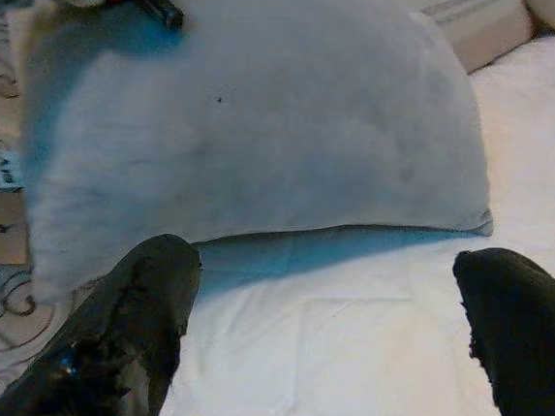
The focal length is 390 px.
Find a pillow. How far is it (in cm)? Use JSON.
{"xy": [261, 116], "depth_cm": 25.5}
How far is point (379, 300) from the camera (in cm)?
33.9
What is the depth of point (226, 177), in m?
0.26
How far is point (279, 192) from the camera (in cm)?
28.5
